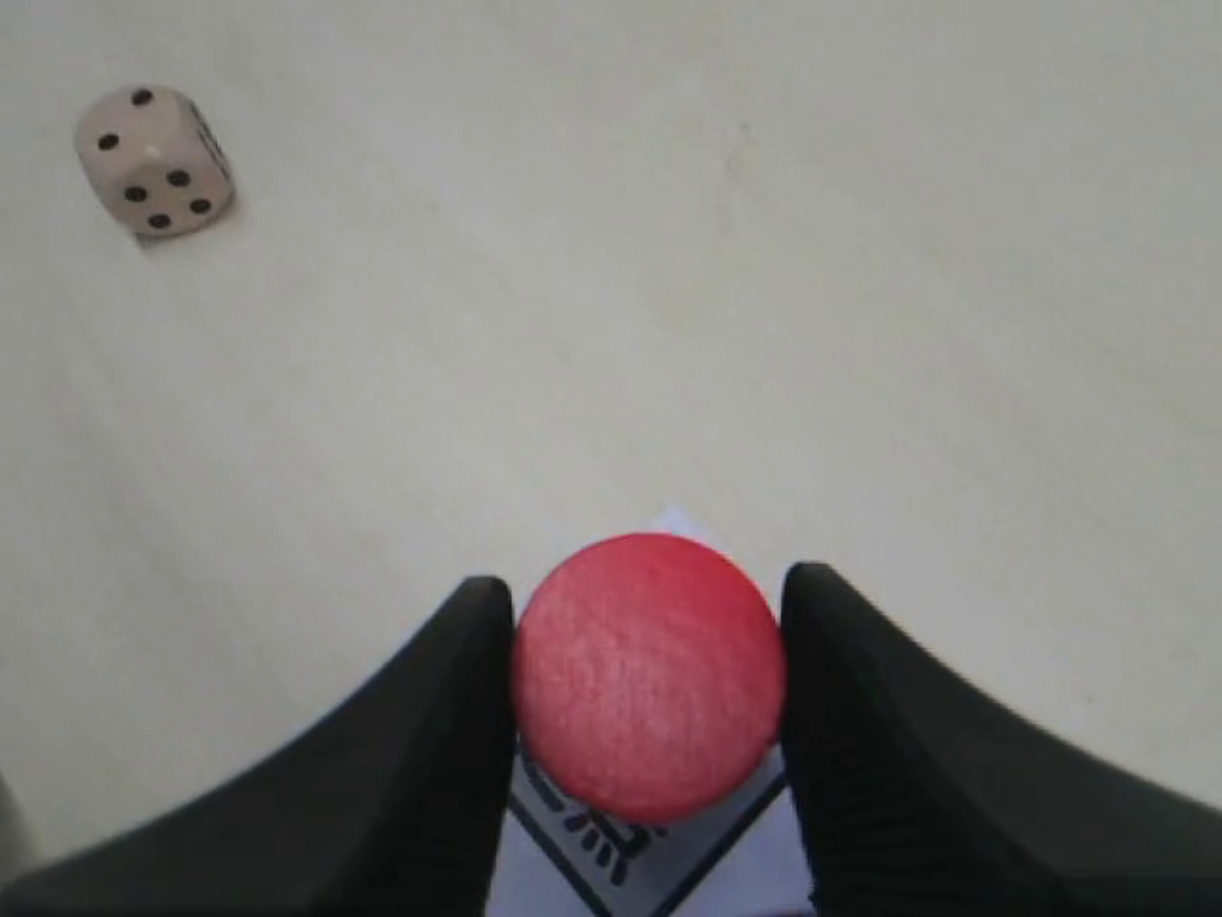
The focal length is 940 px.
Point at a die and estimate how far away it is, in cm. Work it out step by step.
Location: (155, 159)
Opposite edges: (96, 192), (210, 130)
Size in pixels = √((210 - 96)² + (192 - 130)²) = 130 px
Real size ≈ 3.4 cm
Distance = focal length · real size / size in pixels = 940 · 3.4 / 130 = 24.6 cm
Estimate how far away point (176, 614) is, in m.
0.219
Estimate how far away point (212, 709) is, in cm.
20.8
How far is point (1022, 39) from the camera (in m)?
0.276
